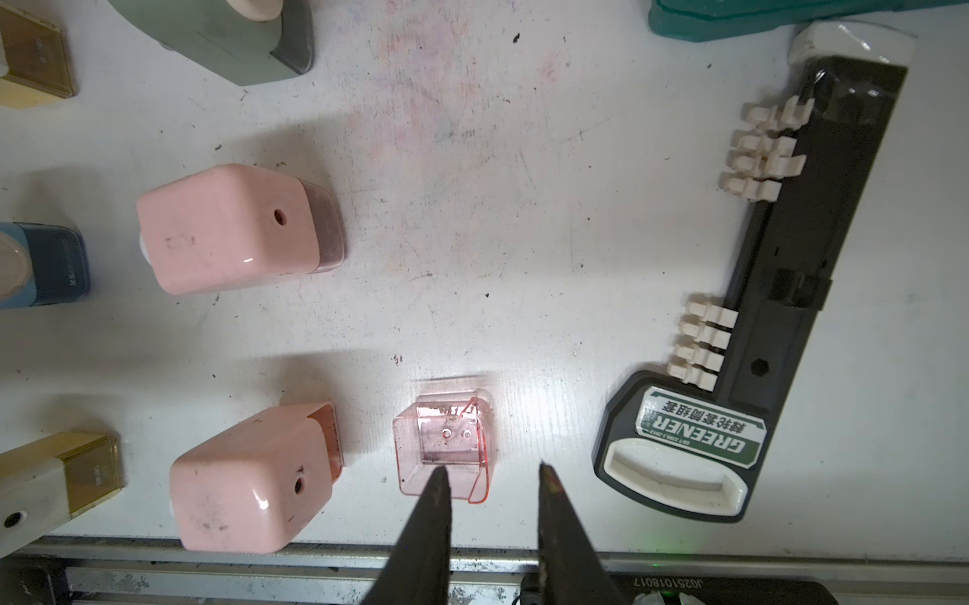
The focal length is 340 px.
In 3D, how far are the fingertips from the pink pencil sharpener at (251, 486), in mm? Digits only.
159

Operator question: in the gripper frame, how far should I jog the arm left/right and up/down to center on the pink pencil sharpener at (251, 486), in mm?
left: 127 / down: 76

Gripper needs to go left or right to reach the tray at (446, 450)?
left

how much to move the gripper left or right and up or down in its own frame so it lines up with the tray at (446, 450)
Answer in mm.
left: 31 / down: 110

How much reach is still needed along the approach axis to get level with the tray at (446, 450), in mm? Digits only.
108

